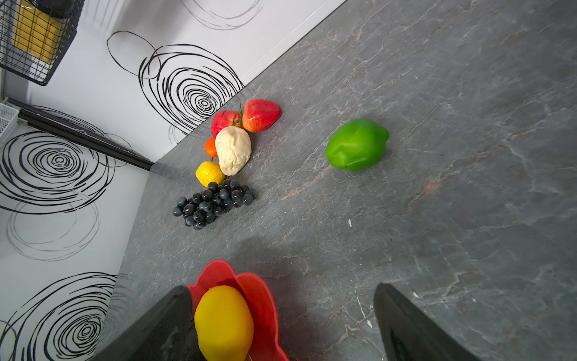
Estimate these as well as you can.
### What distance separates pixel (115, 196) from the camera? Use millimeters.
753 millimetres

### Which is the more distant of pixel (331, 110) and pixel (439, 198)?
Pixel (331, 110)

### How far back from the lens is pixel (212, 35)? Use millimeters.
475 millimetres

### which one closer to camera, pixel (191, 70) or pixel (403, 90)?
Pixel (403, 90)

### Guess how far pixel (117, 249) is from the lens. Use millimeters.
712 millimetres

